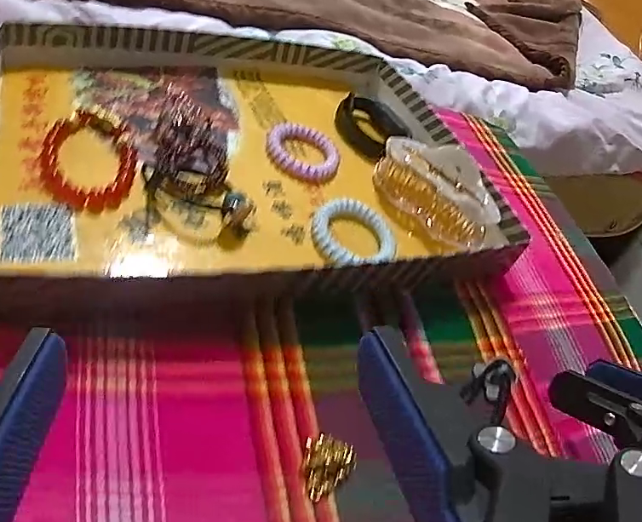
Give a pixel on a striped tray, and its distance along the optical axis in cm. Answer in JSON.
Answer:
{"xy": [239, 277], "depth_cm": 22.5}

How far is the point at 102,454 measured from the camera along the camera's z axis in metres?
0.179

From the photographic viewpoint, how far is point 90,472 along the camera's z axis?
0.566 feet

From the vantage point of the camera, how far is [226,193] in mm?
283

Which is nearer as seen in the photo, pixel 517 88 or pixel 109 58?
pixel 109 58

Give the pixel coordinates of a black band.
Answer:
[362, 120]

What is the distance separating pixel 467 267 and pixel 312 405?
0.134 meters

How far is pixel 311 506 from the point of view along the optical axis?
19.9 centimetres

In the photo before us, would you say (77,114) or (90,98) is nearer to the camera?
(77,114)

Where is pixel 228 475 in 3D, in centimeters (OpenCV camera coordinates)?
(-3.3, 8.6, 19.5)

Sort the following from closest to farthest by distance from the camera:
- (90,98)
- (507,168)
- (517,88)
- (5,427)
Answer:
(5,427)
(90,98)
(507,168)
(517,88)

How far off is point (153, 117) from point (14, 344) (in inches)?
7.41

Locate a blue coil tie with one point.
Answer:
(352, 231)

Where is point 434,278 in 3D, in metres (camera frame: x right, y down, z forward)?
(0.067, 0.011, 0.303)

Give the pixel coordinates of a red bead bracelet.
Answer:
(85, 162)

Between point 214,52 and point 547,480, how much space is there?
38.4 centimetres

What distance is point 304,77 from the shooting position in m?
0.429

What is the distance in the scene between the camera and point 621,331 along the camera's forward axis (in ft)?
1.192

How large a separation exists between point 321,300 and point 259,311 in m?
0.037

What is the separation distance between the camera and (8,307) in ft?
0.621

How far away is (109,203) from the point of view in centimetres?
25.8

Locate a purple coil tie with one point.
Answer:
(301,150)
